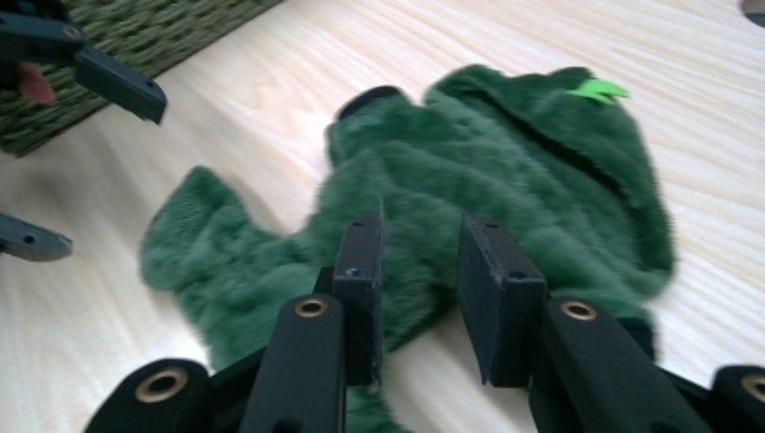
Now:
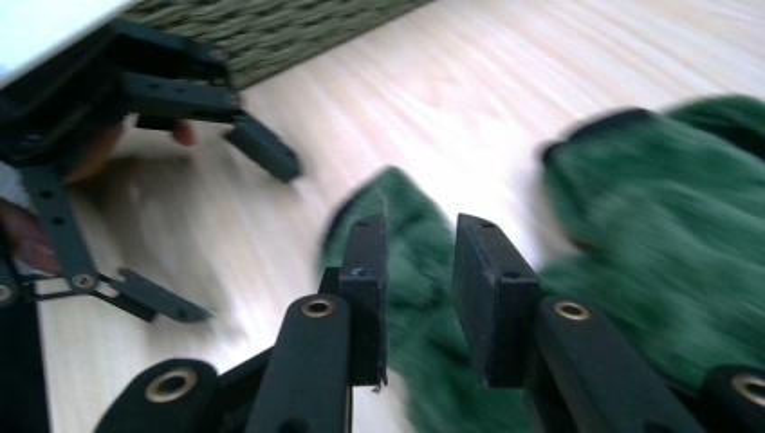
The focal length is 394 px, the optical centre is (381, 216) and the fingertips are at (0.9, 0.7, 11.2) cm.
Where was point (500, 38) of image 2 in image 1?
[316, 40]
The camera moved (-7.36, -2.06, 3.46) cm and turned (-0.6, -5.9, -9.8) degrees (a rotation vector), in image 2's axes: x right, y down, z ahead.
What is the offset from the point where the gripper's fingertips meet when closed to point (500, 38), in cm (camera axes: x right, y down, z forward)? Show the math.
Match in image 1: (316, 40)
Lens distortion: small
With the camera's turn undone = (316, 40) rotated by (0.6, 5.9, 9.8) degrees = (388, 31)
Shift in x = 388 - 500 = -112 px
Pixels from centre = 388 - 381 = 7 px
Depth = (focal length × move right - pixels from centre × move ahead) / shift = (394 × (-7.36) - 7 × 3.46) / (-112) = (-2899.84 - 24.22) / (-112) = -2924.06 / (-112) = 26.1 cm
Right of the camera = (x - centre x) × depth / focal length = (500 - 381) × 26.1 / 394 = 7.9 cm
Down from the camera = (y - centre y) × depth / focal length = (38 - 216) × 26.1 / 394 = -11.8 cm
Offset = (right, down, depth) - fingertips = (7.9, -11.8, 26.1) - (0.9, 0.7, 11.2) = (7.0, -12.5, 14.9) cm
If I closed now, would that point be between the fingertips? no
